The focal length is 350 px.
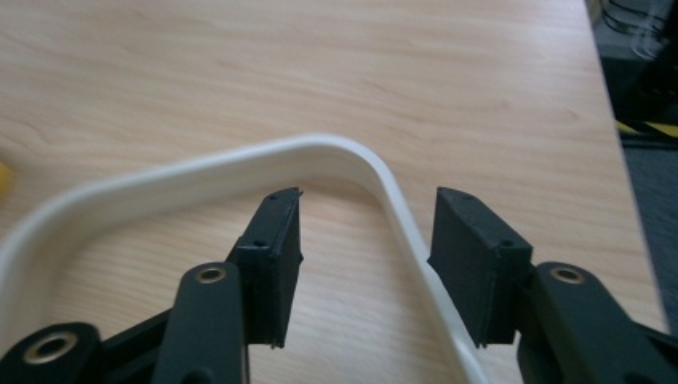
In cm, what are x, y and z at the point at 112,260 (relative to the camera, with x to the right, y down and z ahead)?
(-11.5, 3.5, 17.6)

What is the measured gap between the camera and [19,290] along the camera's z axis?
0.16 metres

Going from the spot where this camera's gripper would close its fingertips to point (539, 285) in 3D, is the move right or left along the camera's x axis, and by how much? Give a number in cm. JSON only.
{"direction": "right", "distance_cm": 3.0}

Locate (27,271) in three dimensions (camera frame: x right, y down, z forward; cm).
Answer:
(-15.5, 4.0, 17.2)

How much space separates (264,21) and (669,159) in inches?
47.24

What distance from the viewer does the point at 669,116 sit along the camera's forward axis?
101.4 cm

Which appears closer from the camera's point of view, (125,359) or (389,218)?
(125,359)

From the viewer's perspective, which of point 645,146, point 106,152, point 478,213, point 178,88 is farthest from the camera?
point 645,146

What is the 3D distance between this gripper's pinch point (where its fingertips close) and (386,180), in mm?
82

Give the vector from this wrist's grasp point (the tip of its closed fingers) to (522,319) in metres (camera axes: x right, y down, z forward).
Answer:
(0.030, 0.020, -0.040)

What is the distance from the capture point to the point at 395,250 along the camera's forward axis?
6.79 inches

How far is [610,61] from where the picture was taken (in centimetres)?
115.2

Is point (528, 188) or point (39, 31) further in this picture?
point (39, 31)

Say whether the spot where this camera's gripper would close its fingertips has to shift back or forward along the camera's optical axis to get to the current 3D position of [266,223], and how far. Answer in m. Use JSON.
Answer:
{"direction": "back", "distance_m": 0.028}

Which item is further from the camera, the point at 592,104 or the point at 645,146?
the point at 645,146

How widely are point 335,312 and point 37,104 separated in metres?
0.26

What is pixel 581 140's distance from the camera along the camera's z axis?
20.8 cm

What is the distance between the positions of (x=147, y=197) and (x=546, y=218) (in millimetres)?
218

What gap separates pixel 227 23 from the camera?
11.94 inches

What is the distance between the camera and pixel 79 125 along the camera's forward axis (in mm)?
235

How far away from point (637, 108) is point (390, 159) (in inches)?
47.88

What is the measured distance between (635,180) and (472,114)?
3.333ft

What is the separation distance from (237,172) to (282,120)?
0.156 ft

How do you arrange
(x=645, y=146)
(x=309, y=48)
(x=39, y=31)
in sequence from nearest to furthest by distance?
(x=309, y=48) < (x=39, y=31) < (x=645, y=146)

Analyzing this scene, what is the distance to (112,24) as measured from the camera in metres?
0.31

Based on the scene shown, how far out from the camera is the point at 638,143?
3.312ft

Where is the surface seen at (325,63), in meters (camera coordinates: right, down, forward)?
(-0.010, -0.097, 0.262)
